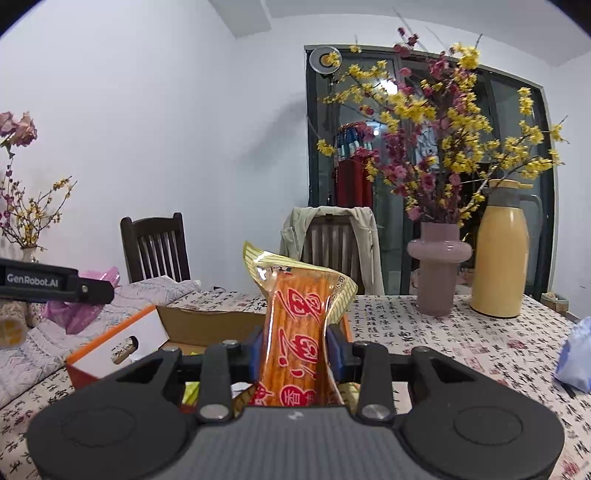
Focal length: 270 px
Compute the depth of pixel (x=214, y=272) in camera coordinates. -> 1.73 m
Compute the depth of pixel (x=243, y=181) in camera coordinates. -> 1.89 m
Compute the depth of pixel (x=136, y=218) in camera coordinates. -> 0.98 m
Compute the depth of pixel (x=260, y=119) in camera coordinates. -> 1.83 m
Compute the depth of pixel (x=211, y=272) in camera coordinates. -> 1.68 m
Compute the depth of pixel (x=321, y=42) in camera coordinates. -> 1.69 m
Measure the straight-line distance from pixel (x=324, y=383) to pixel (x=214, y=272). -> 1.71 m
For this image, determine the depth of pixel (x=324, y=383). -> 0.11 m
